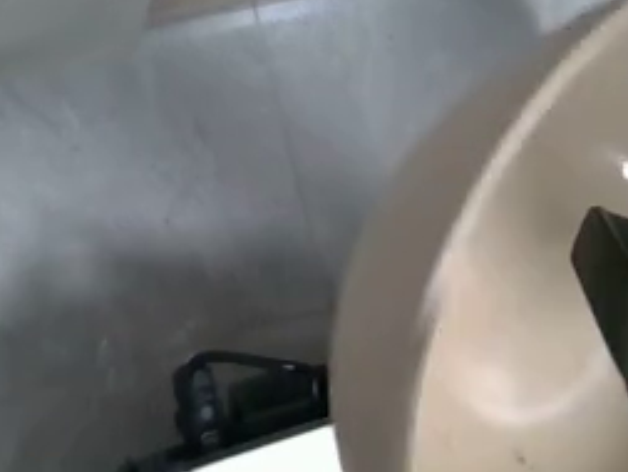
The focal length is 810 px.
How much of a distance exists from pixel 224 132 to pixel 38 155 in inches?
6.04

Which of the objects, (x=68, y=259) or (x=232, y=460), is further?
(x=68, y=259)

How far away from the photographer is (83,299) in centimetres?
63.7

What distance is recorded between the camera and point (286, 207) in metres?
0.693

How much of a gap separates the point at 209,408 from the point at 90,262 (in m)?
0.223

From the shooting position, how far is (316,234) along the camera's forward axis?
0.701 meters

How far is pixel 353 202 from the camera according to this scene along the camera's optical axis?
0.714 m

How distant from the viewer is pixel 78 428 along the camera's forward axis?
0.631m

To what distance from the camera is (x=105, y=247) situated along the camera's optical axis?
0.644 metres

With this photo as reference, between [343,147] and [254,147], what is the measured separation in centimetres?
7.9

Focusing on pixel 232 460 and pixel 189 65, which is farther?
pixel 189 65

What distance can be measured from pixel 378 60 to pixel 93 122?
25.4 cm

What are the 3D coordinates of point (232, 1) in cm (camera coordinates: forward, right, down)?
(55.3, -5.7, -15.8)

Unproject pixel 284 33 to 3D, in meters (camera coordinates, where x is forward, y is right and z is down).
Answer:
(0.695, -0.028, -0.171)

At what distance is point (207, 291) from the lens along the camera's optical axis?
669 millimetres

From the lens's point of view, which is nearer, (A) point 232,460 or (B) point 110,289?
(A) point 232,460

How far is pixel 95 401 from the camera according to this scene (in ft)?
2.087

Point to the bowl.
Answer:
[520,358]
